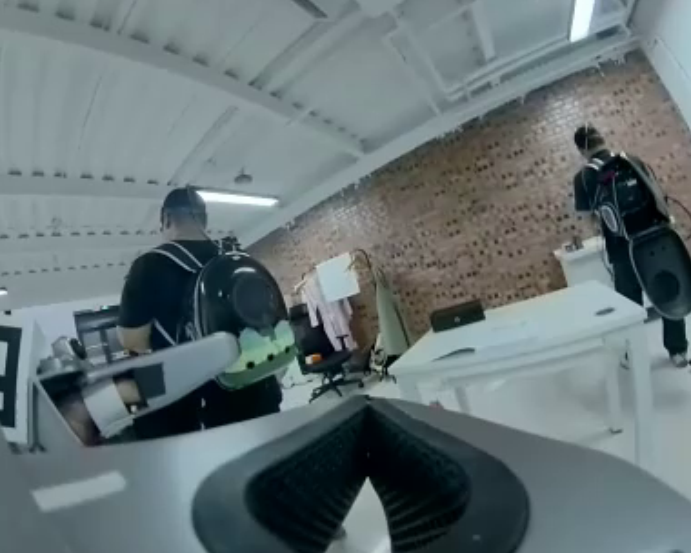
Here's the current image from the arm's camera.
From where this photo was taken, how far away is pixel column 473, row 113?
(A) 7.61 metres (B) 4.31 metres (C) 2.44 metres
(C)
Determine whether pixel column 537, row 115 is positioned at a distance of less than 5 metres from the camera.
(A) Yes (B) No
(A)
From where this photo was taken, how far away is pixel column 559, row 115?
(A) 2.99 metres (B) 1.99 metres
(B)
